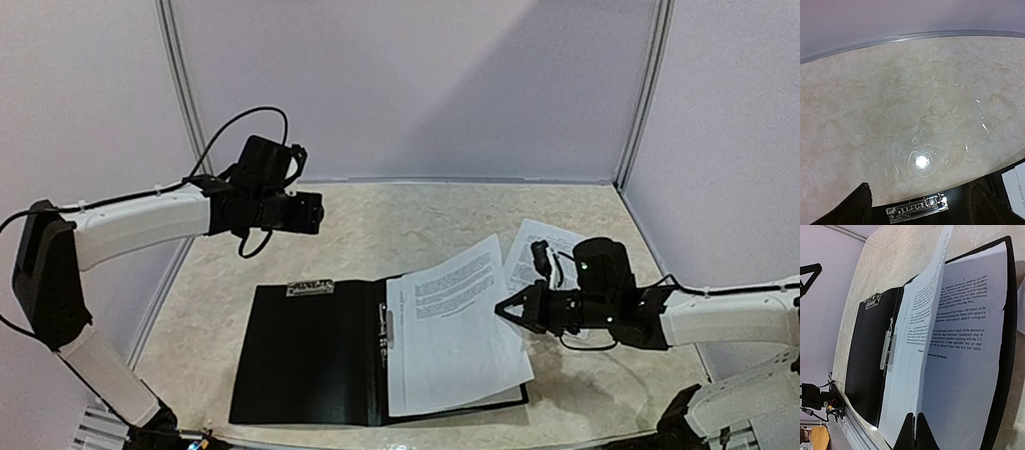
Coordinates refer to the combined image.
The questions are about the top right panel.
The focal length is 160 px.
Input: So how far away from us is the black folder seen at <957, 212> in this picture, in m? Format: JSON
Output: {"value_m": 0.218}
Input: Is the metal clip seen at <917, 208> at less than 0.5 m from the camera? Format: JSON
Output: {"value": true}
